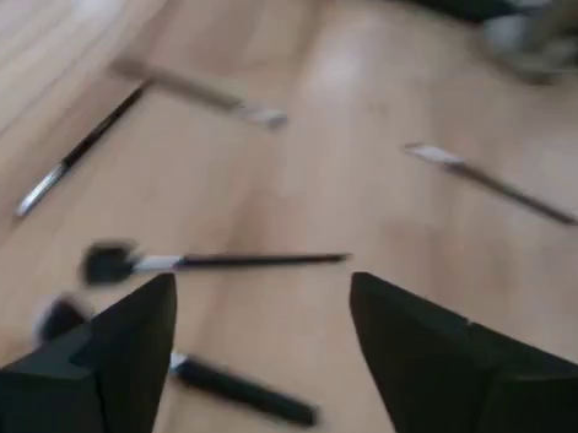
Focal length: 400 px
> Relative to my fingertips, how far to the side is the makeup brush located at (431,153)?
6.1 inches to the right.
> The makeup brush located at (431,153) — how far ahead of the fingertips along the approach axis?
9.1 inches.
